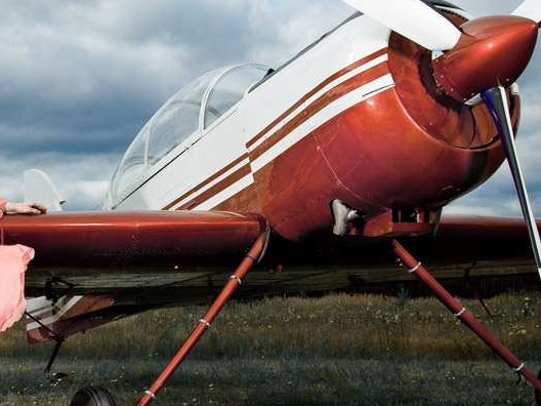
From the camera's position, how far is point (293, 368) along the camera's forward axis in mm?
11666

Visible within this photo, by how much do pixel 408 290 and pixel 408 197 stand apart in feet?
64.9

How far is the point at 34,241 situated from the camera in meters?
5.02

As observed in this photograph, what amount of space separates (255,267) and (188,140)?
50.8 inches

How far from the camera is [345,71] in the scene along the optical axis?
4957mm

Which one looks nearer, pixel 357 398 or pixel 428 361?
pixel 357 398

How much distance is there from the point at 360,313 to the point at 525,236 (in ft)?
39.2

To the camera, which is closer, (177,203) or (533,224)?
(533,224)

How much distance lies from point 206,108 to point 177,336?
1134 cm

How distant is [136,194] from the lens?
716cm

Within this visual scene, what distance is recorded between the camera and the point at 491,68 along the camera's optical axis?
185 inches

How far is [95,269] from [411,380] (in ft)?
18.6

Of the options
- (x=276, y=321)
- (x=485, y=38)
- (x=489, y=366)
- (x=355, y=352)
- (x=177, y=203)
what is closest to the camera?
(x=485, y=38)

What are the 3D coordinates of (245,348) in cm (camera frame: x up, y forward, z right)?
(-303, 1496, -59)

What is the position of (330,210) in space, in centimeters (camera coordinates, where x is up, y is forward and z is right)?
(-5, 530, 42)

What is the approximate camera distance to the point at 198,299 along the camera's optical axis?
27.4 feet

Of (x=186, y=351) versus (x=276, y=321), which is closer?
(x=186, y=351)

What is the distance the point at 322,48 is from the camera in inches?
204

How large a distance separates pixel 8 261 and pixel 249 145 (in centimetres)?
224

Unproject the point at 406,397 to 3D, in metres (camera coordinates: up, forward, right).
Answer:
(-2.17, 8.49, 1.46)

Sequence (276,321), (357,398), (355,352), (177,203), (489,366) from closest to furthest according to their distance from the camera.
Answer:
1. (177,203)
2. (357,398)
3. (489,366)
4. (355,352)
5. (276,321)

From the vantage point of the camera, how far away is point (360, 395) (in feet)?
28.6

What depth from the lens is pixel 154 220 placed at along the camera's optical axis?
516 centimetres
